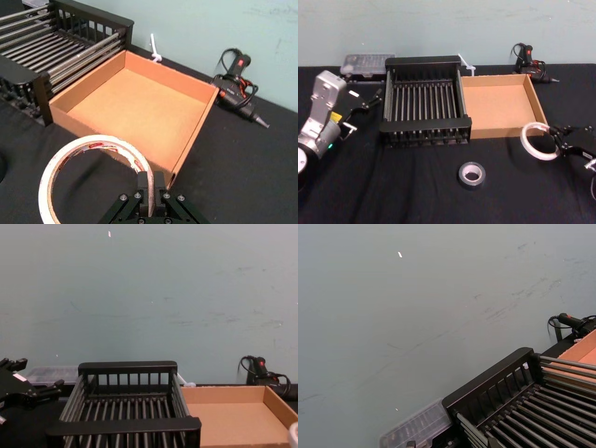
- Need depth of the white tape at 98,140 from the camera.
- 19.2 centimeters from the camera.
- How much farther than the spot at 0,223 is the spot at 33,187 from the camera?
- Something like 3.1 centimeters.
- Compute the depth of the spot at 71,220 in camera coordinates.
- Roughly 21.5 centimeters from the viewpoint.
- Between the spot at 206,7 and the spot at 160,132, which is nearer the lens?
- It looks like the spot at 160,132 is nearer.
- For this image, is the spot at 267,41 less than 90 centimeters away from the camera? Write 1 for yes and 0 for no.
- 1
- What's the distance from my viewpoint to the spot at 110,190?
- Depth: 24.4 centimeters.
